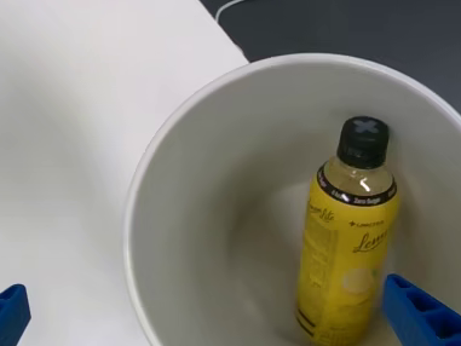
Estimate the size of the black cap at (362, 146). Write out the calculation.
Physical size ≈ 3.4 cm
Opposite edges: (359, 167), (368, 117)
Apparent size = √((368 - 359)² + (167 - 117)²) = 51 px
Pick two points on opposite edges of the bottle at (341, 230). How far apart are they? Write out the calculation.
Physical size ≈ 5.5 cm
Opposite edges: (305, 225), (388, 238)
Apparent size = √((388 - 305)² + (238 - 225)²) = 84 px
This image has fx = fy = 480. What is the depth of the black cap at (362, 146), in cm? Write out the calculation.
Distance = focal length · physical size / apparent size = 480 · 3.4 / 51 = 32.0 cm
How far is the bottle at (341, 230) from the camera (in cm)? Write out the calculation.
Distance = focal length · physical size / apparent size = 480 · 5.5 / 84 = 31.4 cm
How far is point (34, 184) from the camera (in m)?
0.567
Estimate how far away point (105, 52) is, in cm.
59.9
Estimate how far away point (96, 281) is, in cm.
51.6
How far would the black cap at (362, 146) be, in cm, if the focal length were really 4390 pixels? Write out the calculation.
Distance = focal length · physical size / apparent size = 4390 · 3.4 / 51 = 292.7 cm
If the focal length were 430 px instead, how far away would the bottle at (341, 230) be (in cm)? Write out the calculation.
Distance = focal length · physical size / apparent size = 430 · 5.5 / 84 = 28.2 cm
